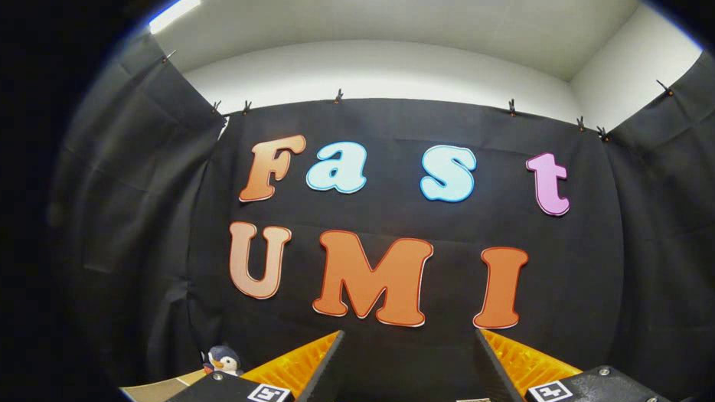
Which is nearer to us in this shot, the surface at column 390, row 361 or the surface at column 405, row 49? the surface at column 390, row 361
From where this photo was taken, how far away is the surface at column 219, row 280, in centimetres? approximately 91.5 centimetres
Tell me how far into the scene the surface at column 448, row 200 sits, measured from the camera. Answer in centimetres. approximately 79.8 centimetres
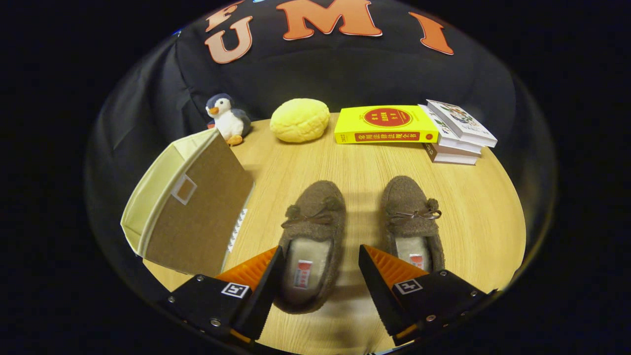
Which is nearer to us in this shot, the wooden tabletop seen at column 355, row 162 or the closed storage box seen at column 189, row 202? the closed storage box
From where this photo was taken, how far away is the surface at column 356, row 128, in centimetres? approximately 37.6 centimetres
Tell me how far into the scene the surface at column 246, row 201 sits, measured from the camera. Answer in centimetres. approximately 32.5 centimetres
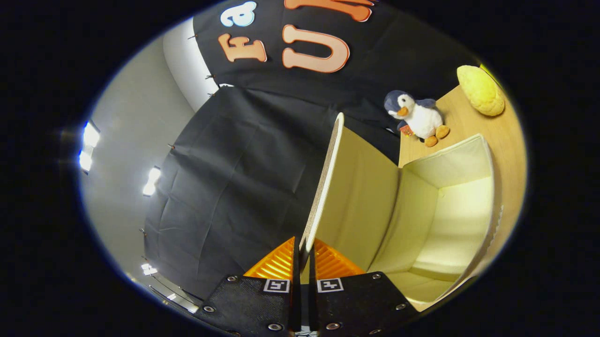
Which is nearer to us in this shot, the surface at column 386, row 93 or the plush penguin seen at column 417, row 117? the plush penguin seen at column 417, row 117
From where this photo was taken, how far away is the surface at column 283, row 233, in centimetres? approximately 71.1 centimetres
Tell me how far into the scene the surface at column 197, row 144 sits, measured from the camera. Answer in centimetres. approximately 87.3 centimetres
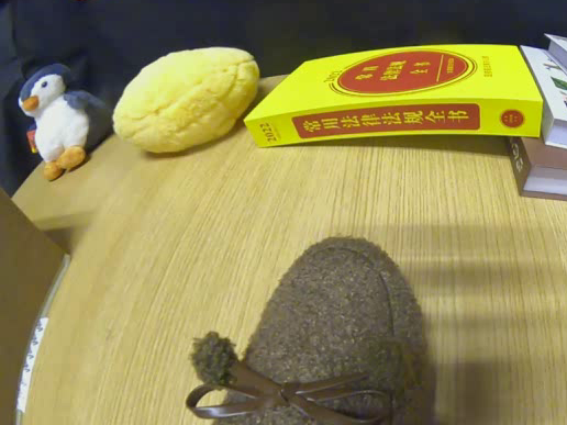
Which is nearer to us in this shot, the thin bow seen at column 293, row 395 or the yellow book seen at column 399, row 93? the thin bow
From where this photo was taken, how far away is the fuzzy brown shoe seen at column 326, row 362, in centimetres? approximately 11.7 centimetres
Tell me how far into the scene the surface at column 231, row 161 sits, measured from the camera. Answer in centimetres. approximately 36.2 centimetres
